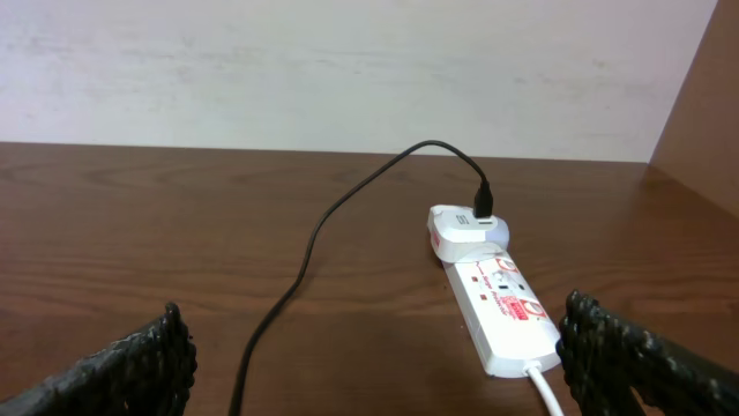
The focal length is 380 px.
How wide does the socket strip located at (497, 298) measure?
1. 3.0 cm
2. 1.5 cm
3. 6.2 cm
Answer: 3.
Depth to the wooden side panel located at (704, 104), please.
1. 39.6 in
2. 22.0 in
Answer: 2.
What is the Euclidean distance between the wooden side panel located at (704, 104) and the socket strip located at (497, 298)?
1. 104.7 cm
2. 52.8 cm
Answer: 2.
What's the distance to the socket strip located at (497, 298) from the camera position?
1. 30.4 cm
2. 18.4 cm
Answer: 1.
